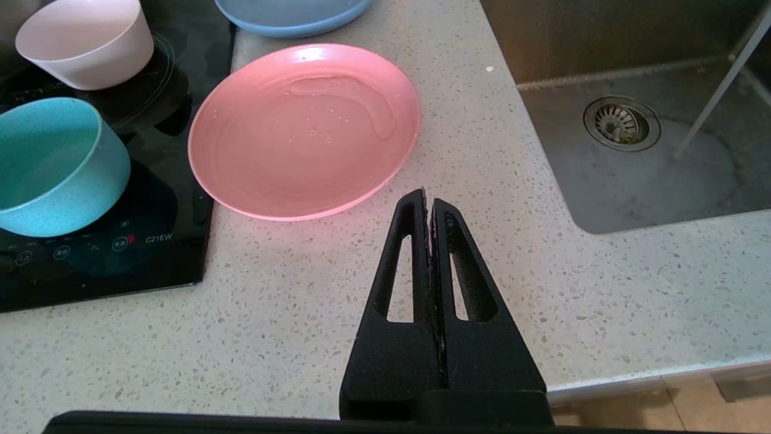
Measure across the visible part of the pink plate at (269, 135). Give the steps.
Physical size ≈ 19.9 cm
Edge pixels: (188, 144), (421, 121)
Apparent size = √((421 - 188)² + (144 - 121)²) = 234 px
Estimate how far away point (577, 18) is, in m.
0.599
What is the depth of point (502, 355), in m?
0.077
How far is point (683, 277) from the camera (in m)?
0.268
